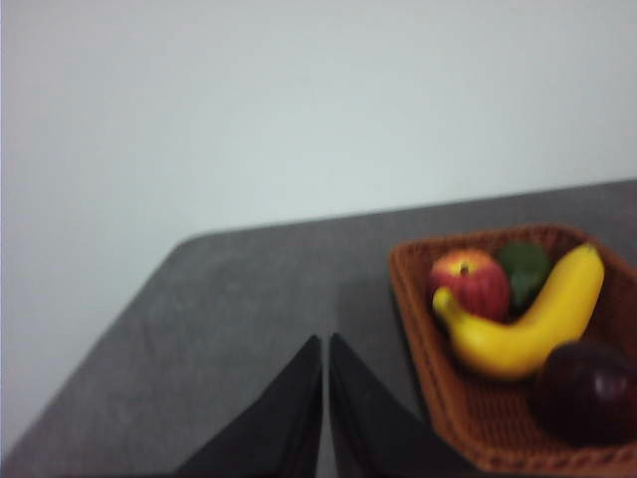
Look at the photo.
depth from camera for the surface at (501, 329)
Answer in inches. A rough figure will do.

13

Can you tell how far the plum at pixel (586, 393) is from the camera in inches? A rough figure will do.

10

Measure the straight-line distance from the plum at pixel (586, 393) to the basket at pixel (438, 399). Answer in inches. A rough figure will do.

3

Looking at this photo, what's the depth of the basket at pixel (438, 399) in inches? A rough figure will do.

11

